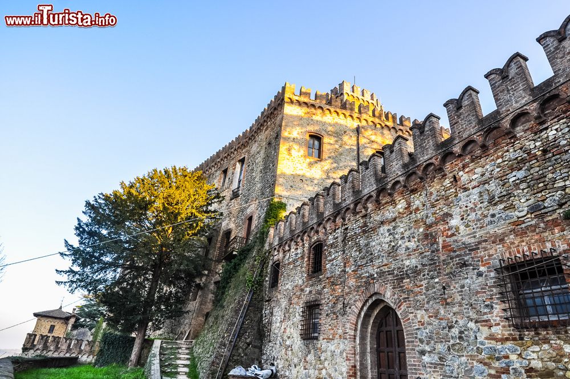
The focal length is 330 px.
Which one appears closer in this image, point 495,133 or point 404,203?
point 495,133

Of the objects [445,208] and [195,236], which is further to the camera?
[195,236]

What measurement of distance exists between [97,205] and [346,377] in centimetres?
1445

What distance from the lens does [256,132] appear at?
21.2 m

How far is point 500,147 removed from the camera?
5926mm

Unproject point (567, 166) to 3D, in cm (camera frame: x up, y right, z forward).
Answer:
(35, 426, 496)

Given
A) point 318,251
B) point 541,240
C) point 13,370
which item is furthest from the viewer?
point 13,370

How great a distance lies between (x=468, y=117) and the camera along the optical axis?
660cm

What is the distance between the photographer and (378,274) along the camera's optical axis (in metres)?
7.77

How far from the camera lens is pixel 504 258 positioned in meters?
5.32

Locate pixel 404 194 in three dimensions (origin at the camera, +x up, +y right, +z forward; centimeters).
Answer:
(-13, 279, 770)

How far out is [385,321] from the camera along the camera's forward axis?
7.73m

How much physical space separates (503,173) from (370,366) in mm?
5045

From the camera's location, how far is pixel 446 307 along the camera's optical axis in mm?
6000

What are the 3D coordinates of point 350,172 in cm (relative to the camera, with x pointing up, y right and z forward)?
(52, 194, 980)

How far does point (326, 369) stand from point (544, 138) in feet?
22.7

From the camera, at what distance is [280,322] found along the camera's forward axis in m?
10.9

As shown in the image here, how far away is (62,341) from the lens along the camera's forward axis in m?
25.7

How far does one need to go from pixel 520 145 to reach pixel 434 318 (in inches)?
135

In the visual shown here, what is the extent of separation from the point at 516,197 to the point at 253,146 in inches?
670

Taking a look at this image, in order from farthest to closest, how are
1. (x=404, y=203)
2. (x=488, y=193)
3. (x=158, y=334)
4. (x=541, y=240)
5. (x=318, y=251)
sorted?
(x=158, y=334)
(x=318, y=251)
(x=404, y=203)
(x=488, y=193)
(x=541, y=240)

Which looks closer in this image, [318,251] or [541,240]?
[541,240]

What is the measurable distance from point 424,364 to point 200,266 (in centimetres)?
1253
